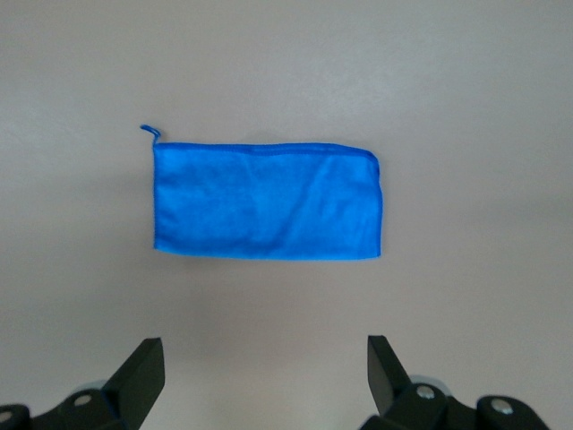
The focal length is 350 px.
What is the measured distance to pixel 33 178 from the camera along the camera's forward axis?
0.444m

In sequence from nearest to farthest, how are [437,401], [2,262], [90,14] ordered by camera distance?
[437,401] → [90,14] → [2,262]

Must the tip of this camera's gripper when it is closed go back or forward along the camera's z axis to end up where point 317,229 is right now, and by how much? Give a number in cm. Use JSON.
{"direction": "forward", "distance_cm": 28.9}

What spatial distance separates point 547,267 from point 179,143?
20.03 inches

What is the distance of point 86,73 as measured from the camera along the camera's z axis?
1.350 ft

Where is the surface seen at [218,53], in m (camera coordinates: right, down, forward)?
(-0.083, -0.191, 0.403)

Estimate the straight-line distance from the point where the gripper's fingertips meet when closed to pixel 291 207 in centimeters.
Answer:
29.2

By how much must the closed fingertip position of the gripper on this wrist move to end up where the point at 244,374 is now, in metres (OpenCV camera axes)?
(-0.054, 0.175, 0.348)

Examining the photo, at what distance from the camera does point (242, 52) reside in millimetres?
403

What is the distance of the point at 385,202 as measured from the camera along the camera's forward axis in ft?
1.455

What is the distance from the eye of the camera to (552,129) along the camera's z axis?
41.6 cm

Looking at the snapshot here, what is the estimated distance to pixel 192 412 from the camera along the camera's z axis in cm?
53.0

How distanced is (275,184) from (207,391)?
331mm

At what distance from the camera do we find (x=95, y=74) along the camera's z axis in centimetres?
41.2

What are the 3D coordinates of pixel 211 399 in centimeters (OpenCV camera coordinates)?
(-11.7, 27.8, 52.3)

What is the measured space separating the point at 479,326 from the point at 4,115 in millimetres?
683

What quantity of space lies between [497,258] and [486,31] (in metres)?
0.280

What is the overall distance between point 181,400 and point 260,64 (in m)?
0.493

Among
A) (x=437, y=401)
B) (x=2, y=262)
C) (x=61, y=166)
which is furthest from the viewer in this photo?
(x=2, y=262)

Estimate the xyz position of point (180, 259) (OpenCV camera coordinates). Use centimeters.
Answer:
(-14.7, 5.8, 46.9)

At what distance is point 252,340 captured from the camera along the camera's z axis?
1.631 ft

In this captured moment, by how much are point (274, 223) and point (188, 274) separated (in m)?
0.140

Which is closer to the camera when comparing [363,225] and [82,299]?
[363,225]

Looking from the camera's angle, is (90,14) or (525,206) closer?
(90,14)

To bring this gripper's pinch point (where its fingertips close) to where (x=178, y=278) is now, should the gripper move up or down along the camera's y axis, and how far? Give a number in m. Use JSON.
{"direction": "down", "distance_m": 0.025}

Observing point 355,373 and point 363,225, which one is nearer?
point 363,225

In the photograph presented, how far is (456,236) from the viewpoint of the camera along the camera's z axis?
452 millimetres
